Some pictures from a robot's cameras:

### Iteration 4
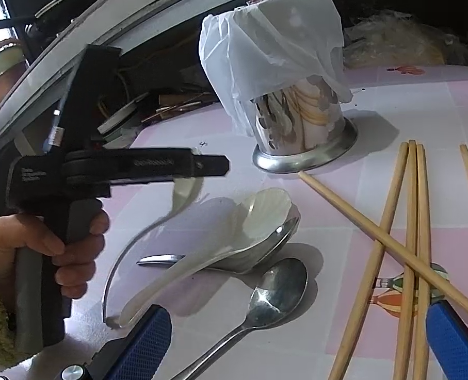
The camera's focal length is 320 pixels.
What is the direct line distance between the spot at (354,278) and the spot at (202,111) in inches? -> About 18.3 inches.
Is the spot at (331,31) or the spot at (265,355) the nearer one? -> The spot at (265,355).
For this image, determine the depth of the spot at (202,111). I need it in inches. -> About 22.7 inches.

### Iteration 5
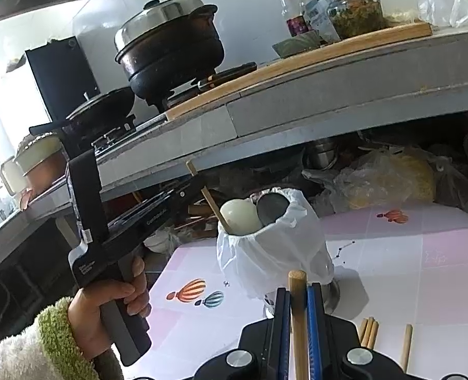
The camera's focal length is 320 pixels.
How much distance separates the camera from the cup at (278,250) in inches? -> About 13.7 inches.
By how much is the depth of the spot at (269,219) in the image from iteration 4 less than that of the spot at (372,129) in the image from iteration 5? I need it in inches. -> 22.9 inches.
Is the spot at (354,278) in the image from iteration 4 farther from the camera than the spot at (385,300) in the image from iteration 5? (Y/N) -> N.
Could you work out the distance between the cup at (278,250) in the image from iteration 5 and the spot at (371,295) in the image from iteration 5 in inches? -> About 6.4 inches.
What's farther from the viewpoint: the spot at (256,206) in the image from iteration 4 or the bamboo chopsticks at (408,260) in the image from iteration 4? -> The spot at (256,206) in the image from iteration 4.
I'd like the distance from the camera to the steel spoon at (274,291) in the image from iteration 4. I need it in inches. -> About 7.1 inches.
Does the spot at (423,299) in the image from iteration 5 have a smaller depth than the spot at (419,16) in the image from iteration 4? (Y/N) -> Y.
